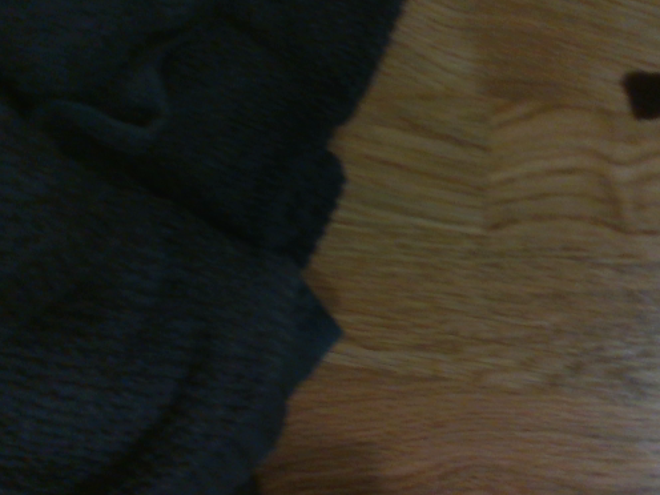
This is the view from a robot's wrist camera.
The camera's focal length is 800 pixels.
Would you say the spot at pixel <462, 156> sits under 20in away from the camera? yes
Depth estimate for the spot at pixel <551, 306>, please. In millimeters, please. Somewhere near 278mm.
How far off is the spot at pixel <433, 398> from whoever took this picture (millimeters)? Estimated at 276mm.
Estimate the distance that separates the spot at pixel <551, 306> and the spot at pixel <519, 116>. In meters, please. Close to 0.068m.
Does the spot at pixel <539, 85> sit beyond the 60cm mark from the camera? no
